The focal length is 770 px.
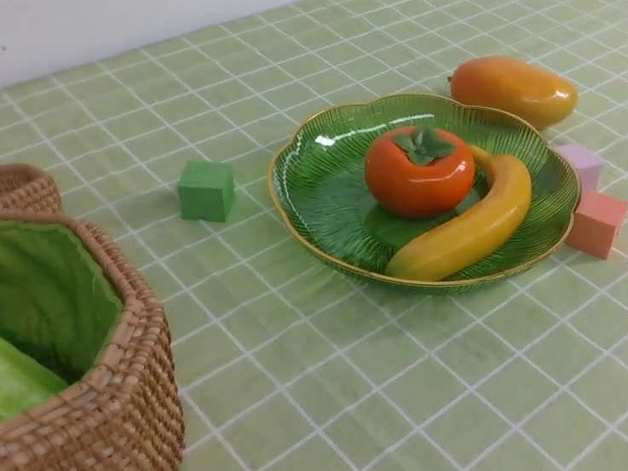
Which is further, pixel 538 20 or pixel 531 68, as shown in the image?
pixel 538 20

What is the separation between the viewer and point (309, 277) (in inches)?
23.38

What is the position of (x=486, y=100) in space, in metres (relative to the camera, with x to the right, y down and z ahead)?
(0.160, -0.126, 0.705)

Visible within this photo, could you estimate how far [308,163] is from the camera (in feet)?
2.16

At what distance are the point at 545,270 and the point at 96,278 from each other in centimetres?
34.6

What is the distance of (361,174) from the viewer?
68.1 cm

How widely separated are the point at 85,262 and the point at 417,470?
0.23 metres

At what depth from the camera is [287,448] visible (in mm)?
476

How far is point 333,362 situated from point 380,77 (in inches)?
15.91

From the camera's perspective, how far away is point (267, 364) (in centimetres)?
52.9

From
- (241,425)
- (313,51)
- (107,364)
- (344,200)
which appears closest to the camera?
(107,364)

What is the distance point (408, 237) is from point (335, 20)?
425 millimetres

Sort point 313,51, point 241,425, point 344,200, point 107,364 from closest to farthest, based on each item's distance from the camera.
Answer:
point 107,364
point 241,425
point 344,200
point 313,51

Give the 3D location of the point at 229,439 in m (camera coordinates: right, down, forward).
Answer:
(-0.051, 0.125, 0.482)

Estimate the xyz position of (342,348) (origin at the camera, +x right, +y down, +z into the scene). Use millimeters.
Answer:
(20, 79, 539)

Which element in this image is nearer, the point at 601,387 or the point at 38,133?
the point at 601,387

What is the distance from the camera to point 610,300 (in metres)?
0.57

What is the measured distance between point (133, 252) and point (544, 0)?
26.10 inches

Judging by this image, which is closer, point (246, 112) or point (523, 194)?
point (523, 194)

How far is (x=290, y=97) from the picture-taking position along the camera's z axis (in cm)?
80.3

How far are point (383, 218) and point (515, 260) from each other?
113 mm

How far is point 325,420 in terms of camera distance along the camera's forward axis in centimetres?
49.1

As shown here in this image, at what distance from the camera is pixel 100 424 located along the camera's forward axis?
354 mm
